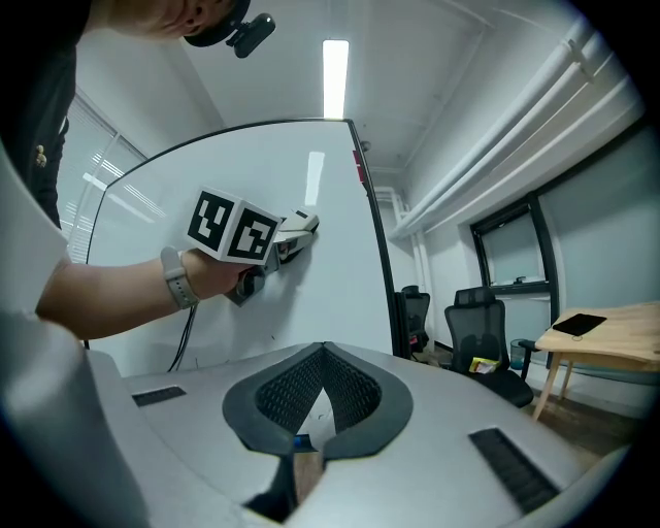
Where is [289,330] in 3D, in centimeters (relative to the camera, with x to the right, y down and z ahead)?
(-7.6, 12.8, 28.9)

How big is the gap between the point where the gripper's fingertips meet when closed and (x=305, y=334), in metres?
0.203

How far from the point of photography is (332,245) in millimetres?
326

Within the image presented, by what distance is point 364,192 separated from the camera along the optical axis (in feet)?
1.167

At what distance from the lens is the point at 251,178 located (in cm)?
34.5

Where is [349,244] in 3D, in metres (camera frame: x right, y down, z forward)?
(0.045, -0.045, 0.328)

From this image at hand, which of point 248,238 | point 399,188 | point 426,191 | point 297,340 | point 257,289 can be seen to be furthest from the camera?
point 399,188

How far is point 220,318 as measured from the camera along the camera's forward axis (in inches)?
11.15

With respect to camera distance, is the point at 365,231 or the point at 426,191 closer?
the point at 365,231

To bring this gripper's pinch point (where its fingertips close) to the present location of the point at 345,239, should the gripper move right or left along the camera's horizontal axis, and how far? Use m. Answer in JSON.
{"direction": "right", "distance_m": 0.046}

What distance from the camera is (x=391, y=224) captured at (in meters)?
2.767

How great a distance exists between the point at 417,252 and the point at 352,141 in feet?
8.338

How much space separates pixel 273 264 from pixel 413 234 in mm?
2850

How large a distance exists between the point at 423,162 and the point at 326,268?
2.771 meters

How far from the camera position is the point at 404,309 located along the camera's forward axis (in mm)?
301

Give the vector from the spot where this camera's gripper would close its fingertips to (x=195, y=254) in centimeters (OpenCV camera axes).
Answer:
(-14.3, -6.6, 3.8)

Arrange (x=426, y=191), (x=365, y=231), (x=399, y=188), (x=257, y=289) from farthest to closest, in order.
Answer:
1. (x=399, y=188)
2. (x=426, y=191)
3. (x=365, y=231)
4. (x=257, y=289)

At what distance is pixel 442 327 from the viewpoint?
6.609 feet

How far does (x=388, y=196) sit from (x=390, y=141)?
1.012m

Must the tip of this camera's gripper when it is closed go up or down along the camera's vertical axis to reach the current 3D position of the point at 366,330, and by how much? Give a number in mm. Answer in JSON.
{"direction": "down", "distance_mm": 78}

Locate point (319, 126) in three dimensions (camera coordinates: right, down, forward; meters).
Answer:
(-0.028, -0.441, 0.393)

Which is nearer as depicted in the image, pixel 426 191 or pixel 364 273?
pixel 364 273

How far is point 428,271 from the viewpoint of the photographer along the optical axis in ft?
7.683

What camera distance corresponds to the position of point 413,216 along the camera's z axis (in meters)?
2.058

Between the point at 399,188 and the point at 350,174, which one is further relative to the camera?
the point at 399,188

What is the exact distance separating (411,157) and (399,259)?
187.8cm

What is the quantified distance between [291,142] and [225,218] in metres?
0.396
